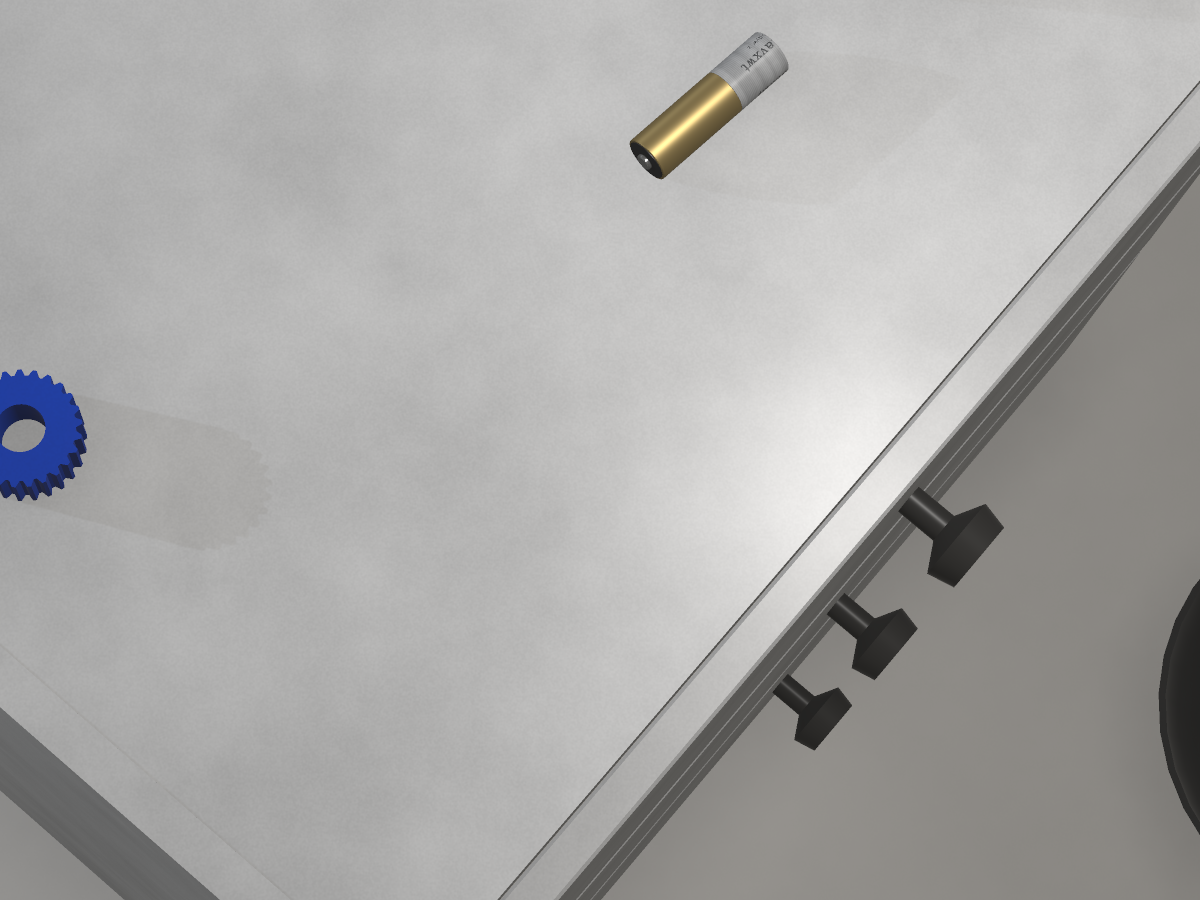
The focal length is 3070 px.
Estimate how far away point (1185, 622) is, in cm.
130.1
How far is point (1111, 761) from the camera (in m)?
1.329
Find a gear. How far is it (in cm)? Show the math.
Location: (55, 442)
Edges: (43, 377), (43, 492)
Apparent size = 492 - 377 = 115 px
Actual size ≈ 3.1 cm
Distance from the camera = focal length × actual size / apparent size = 3070 × 3.1 / 115 = 82.8 cm
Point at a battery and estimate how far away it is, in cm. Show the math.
Location: (709, 105)
Edges: (641, 164), (777, 46)
Apparent size = √((777 - 641)² + (164 - 46)²) = 180 px
Actual size ≈ 5.2 cm
Distance from the camera = focal length × actual size / apparent size = 3070 × 5.2 / 180 = 88.7 cm
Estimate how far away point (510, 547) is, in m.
0.847
